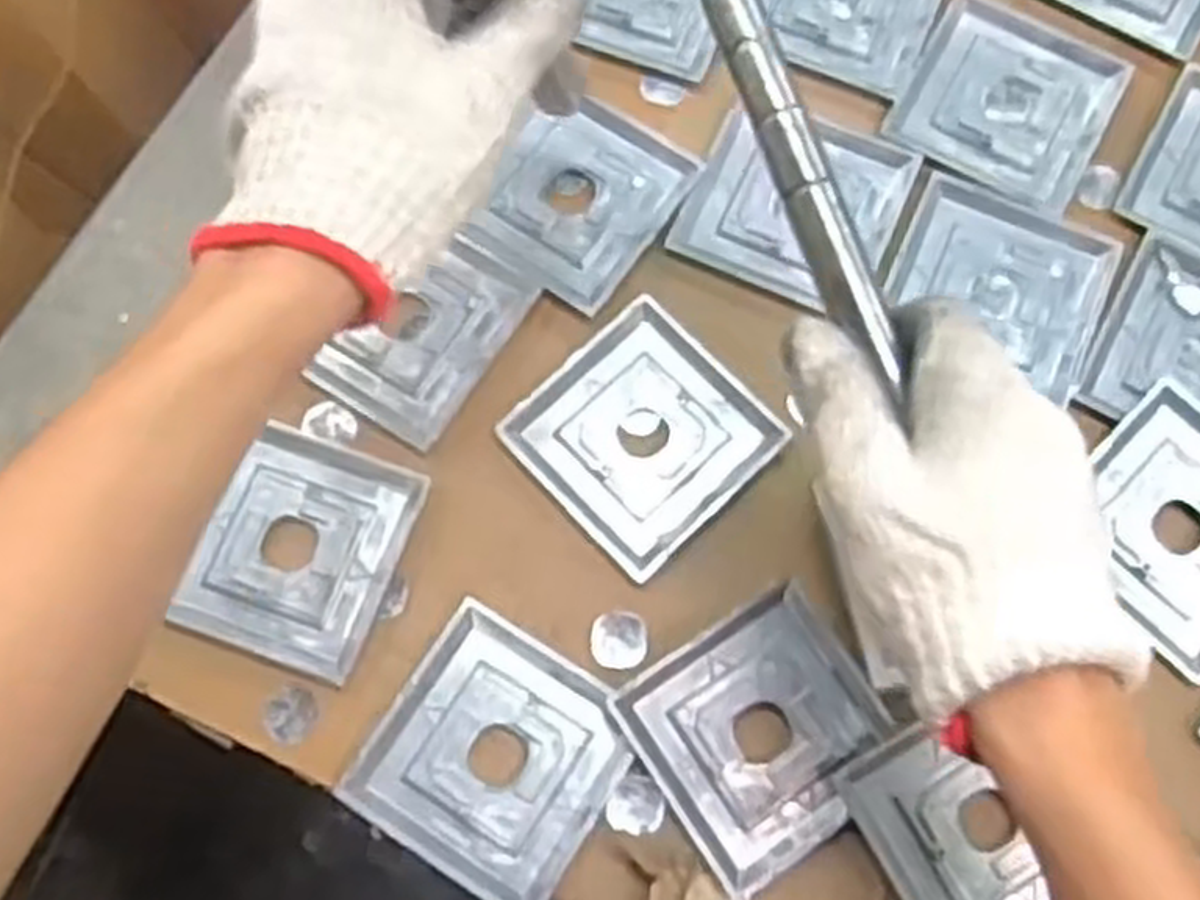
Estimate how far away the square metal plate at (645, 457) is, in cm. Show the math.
Edges: (563, 511), (719, 362)
True size ≈ 9.1 cm
Apparent size = sqrt((719 - 563)^2 + (511 - 362)^2) = 216 px
Focal length ≈ 1240 px
Depth = focal length * true size / apparent size = 1240 * 9.1 / 216 = 52.2 cm
